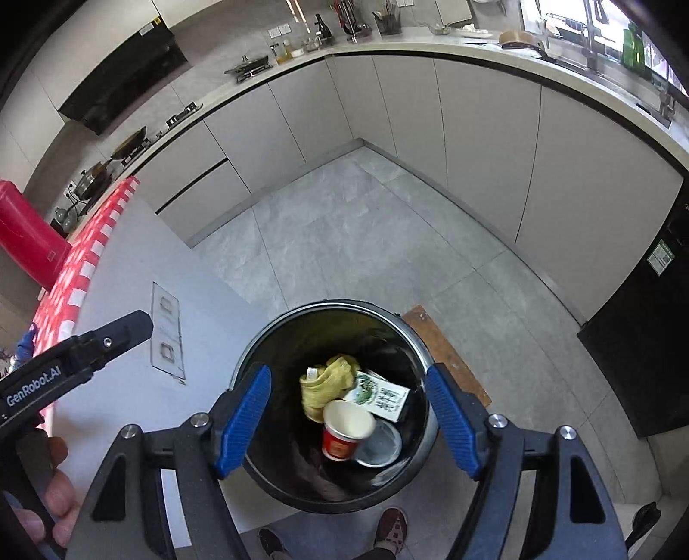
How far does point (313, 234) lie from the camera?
1403 mm

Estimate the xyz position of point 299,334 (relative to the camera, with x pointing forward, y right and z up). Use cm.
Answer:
(34.5, -6.2, -5.1)

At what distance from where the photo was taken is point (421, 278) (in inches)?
42.52

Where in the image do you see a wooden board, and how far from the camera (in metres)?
(448, 353), 0.481 metres

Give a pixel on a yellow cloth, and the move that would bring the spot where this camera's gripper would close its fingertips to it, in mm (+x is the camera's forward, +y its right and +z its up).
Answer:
[325,384], offset (249, -32, -94)

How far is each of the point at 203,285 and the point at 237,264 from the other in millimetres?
904

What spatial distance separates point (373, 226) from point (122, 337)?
50.74 inches

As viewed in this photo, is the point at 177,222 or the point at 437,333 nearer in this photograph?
the point at 437,333

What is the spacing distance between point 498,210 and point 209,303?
108.7cm

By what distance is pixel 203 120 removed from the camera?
1.13 metres

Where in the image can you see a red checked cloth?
(82, 250)

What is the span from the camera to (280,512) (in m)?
0.35

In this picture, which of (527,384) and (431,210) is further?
(431,210)

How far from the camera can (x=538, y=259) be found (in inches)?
33.02

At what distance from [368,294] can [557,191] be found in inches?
33.06

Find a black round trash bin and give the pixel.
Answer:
(259, 349)

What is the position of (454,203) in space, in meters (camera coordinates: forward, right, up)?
(1.235, 0.561, 0.481)

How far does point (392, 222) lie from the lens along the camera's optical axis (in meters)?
1.29

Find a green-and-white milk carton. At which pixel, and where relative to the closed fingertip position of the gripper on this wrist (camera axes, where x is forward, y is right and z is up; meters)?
(379, 396), offset (0.243, 0.048, -0.113)

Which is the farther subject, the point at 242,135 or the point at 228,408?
the point at 242,135

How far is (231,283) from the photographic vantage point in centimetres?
139.5

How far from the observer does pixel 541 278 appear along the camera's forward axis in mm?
872

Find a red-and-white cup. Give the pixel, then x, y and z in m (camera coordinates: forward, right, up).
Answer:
(345, 431), at (0.317, -0.002, -0.178)
